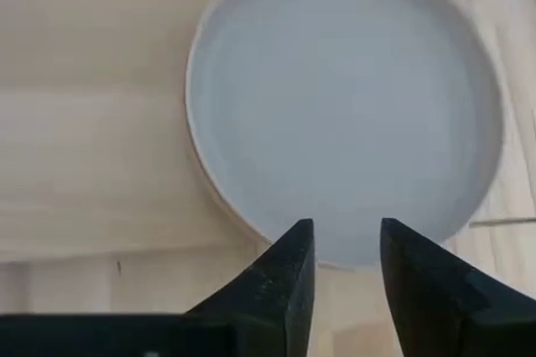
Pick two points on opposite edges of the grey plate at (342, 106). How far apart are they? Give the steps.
Real size ~ 18.0 cm
Edges: (187, 110), (501, 110)
Size in pixels = 501 - 187 = 314 px
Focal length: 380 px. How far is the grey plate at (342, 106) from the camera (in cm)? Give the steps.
Distance from the camera = focal length * real size / size in pixels = 380 * 18.0 / 314 = 21.8 cm
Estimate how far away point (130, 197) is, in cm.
20.3
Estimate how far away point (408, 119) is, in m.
0.241
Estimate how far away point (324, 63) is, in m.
0.232
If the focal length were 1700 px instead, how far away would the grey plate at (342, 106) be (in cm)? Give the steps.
Distance from the camera = focal length * real size / size in pixels = 1700 * 18.0 / 314 = 97.5 cm
